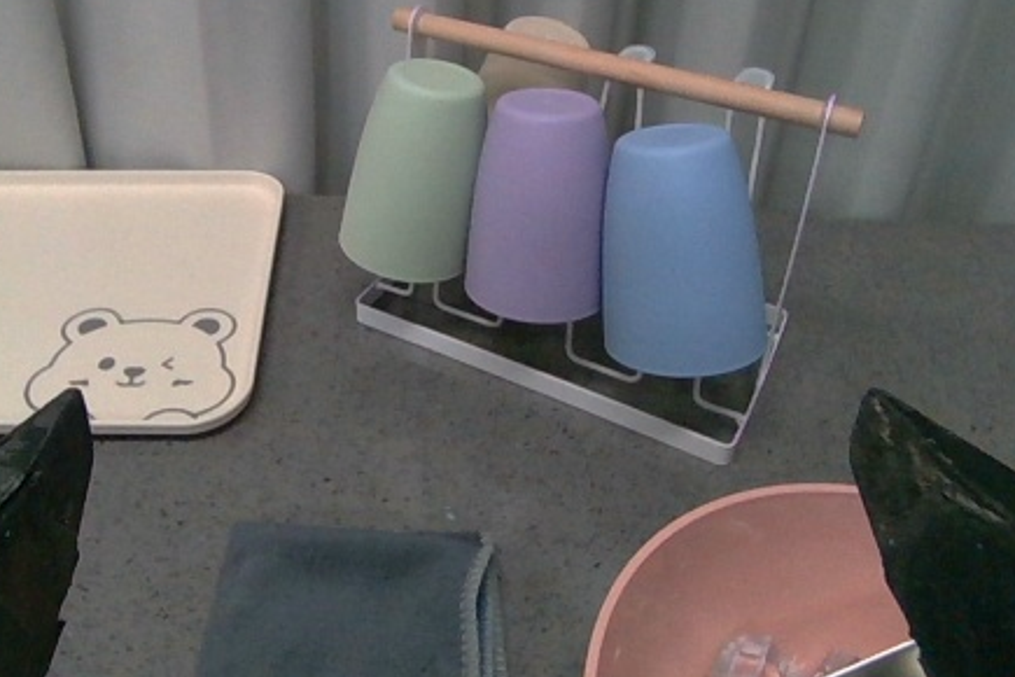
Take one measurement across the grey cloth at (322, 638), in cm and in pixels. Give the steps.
True size: about 12.3 cm
Endpoints: (204, 638), (505, 638)
Size in pixels = 505 - 204 = 301 px
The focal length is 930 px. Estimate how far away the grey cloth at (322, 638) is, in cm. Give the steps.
Distance = focal length * true size / size in pixels = 930 * 12.3 / 301 = 38.0 cm
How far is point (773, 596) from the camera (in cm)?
34.0
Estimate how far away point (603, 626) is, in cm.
27.9
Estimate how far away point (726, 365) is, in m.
0.439
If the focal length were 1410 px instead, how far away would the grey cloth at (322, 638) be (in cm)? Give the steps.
Distance = focal length * true size / size in pixels = 1410 * 12.3 / 301 = 57.6 cm
